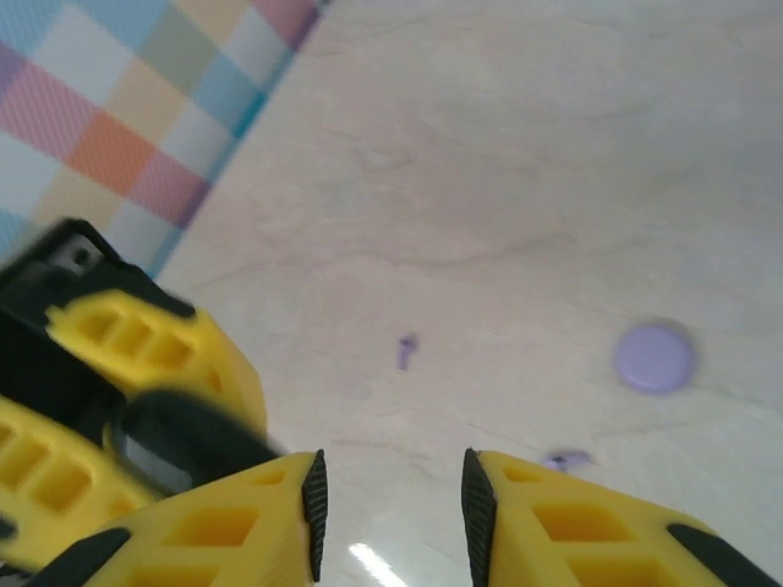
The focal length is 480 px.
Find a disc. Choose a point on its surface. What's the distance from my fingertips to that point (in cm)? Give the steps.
Where the fingertips would meet: at (393, 476), depth ≈ 9.3 cm
Disc: at (655, 357), depth ≈ 33.8 cm
Ahead = object depth - fingertip depth = 33.8 - 9.3 = 24.5 cm
Right of the fingertips ≈ 18.9 cm
Down from the fingertips ≈ 0.9 cm
Straight-line distance = √(ahead² + right² + down²) = √(24.5² + 18.9² + 0.9²) = 31.0 cm
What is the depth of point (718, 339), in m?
0.331
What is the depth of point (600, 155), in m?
0.426
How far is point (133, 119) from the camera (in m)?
0.666
